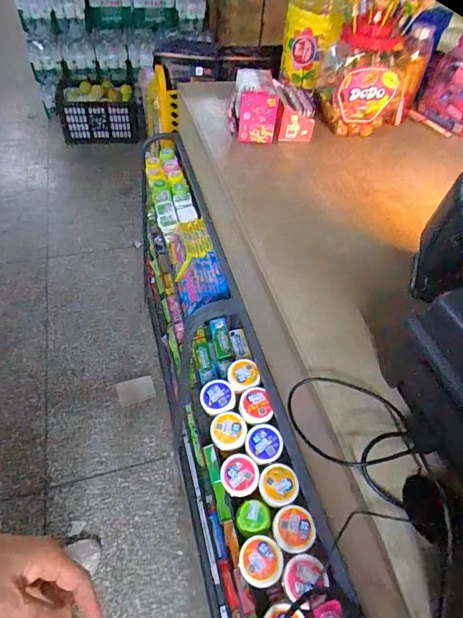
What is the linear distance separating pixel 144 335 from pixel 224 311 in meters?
0.879

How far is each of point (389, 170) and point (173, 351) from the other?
2.071 ft

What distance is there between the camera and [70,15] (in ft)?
6.964

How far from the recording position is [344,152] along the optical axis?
812mm

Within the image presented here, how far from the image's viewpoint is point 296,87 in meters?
0.857

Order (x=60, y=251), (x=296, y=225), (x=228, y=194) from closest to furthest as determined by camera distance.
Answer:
(x=296, y=225)
(x=228, y=194)
(x=60, y=251)

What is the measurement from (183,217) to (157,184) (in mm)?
145

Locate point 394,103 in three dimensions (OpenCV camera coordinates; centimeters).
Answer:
(33.1, -41.7, 80.2)

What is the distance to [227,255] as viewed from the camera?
0.736 metres

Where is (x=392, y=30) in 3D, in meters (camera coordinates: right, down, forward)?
(0.288, -0.498, 0.705)

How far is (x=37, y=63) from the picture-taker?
2.278 metres

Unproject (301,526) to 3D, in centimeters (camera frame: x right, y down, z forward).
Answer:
(9.0, 27.9, 50.6)

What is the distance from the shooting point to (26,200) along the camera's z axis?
6.552ft

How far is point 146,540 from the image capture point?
3.685ft

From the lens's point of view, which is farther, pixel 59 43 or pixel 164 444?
pixel 59 43

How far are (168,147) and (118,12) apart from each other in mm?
1577

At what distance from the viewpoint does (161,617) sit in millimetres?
1022

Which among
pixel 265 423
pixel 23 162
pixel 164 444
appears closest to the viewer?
pixel 265 423

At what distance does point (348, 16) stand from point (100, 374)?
4.109 feet

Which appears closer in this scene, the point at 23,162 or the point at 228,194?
the point at 228,194

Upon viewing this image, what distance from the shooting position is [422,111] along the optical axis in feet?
2.845

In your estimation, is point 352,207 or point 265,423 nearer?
point 265,423

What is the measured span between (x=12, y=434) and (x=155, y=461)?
0.474 m
